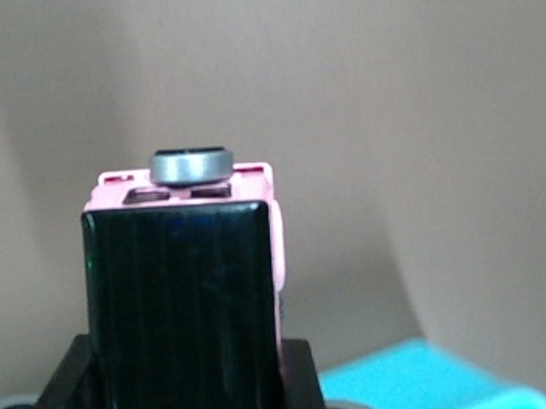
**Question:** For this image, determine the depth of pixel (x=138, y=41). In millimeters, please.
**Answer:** 307 millimeters.

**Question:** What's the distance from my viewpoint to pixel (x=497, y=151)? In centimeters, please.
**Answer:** 34.6 centimeters.

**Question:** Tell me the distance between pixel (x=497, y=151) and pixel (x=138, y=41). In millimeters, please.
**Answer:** 209 millimeters.

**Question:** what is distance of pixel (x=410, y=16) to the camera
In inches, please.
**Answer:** 13.0 inches.

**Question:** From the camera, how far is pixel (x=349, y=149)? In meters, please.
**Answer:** 0.332 meters.

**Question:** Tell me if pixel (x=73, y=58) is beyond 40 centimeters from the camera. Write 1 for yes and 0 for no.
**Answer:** 0

